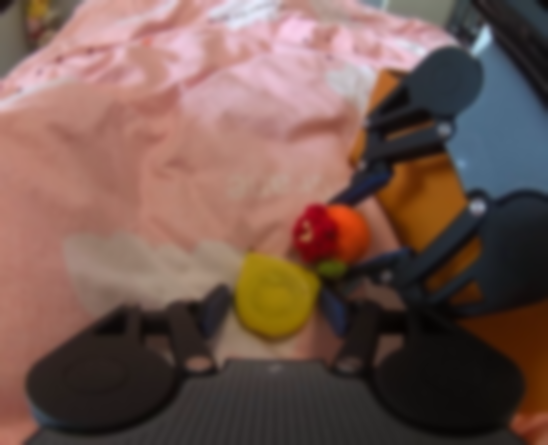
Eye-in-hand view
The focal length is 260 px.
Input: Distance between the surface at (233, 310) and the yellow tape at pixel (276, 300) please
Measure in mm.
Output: 29
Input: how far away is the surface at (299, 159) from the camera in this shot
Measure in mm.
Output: 217
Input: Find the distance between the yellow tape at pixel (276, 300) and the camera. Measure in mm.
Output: 145
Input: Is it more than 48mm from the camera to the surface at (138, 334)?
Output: Yes.
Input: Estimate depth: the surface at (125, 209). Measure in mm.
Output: 158
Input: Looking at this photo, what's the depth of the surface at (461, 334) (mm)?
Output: 62
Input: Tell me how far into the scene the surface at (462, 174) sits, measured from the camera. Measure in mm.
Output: 87
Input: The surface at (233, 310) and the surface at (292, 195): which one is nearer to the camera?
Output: surface at (233, 310)
